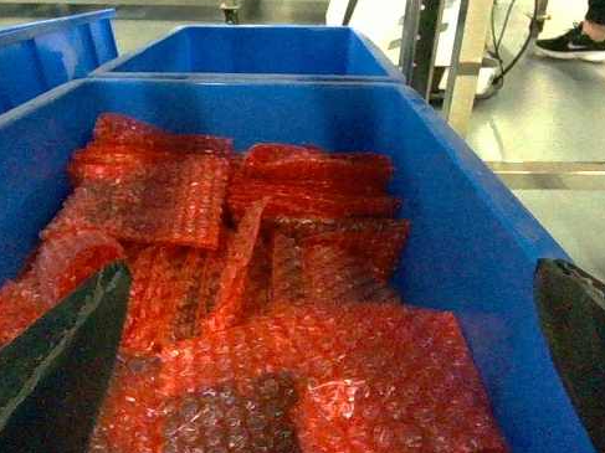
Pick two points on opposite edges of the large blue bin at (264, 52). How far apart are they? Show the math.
True size ≈ 34.9 cm
Edge pixels: (137, 50), (383, 55)
Size in pixels = √((383 − 137)² + (55 − 50)²) = 246 px
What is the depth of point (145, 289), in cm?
31.9
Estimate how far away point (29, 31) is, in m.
0.670
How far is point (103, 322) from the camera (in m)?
0.086
